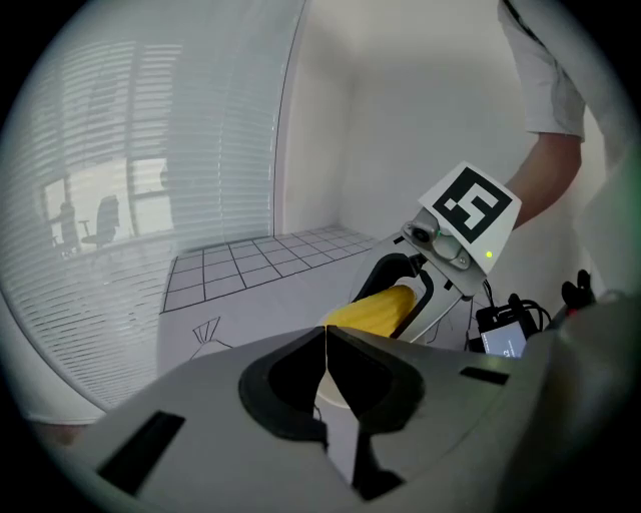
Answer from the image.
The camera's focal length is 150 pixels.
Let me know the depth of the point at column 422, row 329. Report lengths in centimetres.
around 11.3 centimetres

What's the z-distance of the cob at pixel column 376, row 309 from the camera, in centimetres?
around 13.8 centimetres

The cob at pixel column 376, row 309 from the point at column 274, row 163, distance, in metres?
around 0.457 metres

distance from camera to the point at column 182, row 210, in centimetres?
around 29.1 centimetres

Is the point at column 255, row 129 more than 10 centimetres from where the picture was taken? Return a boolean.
true

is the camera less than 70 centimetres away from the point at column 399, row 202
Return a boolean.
true

